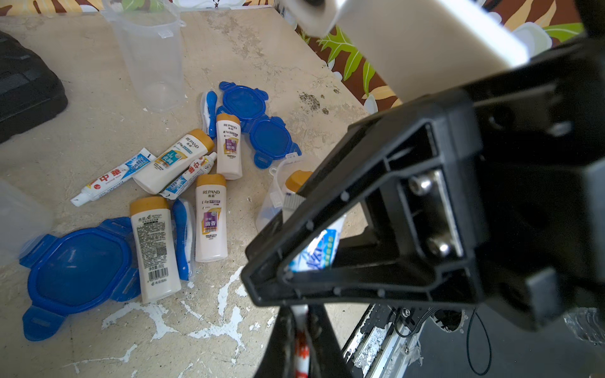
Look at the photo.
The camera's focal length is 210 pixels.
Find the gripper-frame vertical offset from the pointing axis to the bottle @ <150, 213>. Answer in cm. 6cm down
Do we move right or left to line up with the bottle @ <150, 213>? left
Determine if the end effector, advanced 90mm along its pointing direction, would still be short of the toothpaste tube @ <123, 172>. yes
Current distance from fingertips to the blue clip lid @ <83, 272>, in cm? about 28cm
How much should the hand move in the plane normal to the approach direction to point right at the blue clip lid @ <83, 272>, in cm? 24cm to the left, 10cm down
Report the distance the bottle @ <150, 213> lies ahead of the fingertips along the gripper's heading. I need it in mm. about 165mm
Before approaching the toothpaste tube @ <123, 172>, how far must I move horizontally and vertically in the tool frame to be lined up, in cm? 24cm to the left, 3cm down
